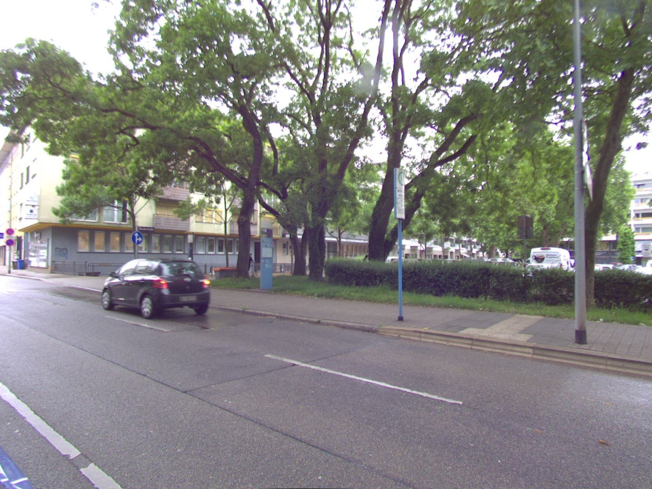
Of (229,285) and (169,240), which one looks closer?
(229,285)

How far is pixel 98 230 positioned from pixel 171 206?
278 inches

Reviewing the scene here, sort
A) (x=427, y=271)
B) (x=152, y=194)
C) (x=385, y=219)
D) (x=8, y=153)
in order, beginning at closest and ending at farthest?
(x=427, y=271) → (x=385, y=219) → (x=152, y=194) → (x=8, y=153)

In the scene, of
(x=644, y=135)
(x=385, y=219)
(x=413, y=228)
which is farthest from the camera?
(x=413, y=228)

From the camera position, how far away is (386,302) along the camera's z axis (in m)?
12.6

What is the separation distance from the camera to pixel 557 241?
182ft

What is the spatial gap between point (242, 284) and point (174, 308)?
8925mm

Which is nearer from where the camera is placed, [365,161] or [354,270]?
[354,270]

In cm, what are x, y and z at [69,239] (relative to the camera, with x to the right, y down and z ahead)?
(-2077, -38, 3211)

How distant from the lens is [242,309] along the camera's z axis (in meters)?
11.7

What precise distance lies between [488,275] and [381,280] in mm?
3879

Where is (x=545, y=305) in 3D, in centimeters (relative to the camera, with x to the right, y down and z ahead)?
(593, 161, 1131)

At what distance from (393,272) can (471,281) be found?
9.10 ft

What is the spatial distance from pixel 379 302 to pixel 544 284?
499cm

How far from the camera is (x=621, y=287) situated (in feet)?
37.7

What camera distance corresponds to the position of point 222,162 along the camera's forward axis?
22347 mm

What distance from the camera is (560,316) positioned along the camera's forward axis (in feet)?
31.8

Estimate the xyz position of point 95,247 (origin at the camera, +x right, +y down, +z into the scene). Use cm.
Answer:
(-1976, 26, 3396)

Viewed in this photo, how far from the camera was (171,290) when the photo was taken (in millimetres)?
9216

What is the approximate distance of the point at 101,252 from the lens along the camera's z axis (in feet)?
112

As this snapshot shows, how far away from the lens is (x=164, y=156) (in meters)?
23.7

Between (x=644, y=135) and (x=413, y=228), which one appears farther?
(x=413, y=228)

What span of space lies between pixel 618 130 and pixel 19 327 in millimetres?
14960
